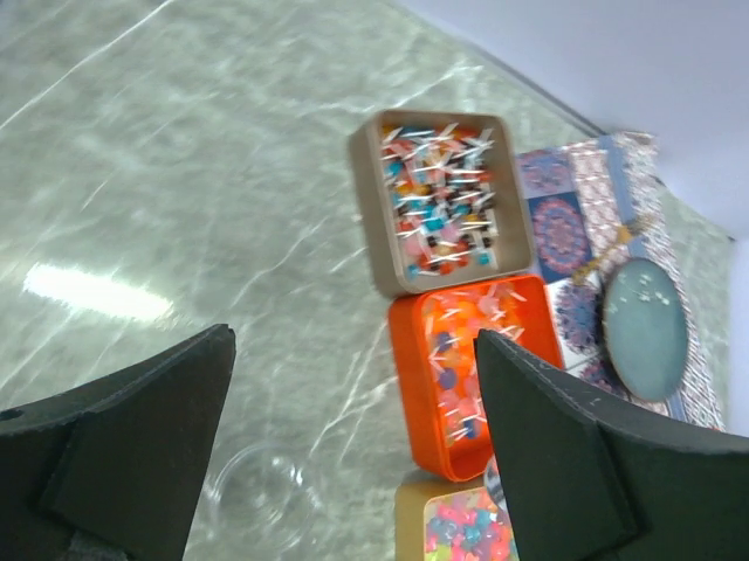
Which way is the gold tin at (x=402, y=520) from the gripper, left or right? right
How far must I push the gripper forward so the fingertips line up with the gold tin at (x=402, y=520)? approximately 2.3 cm
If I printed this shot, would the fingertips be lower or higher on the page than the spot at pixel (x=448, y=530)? higher
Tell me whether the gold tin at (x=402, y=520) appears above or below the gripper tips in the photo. below
